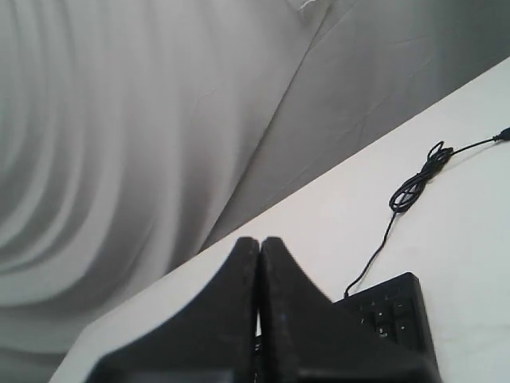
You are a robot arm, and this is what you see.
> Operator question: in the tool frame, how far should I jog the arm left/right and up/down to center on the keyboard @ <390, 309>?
113 mm to the right; 143 mm down
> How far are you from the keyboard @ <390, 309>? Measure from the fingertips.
Approximately 246 mm
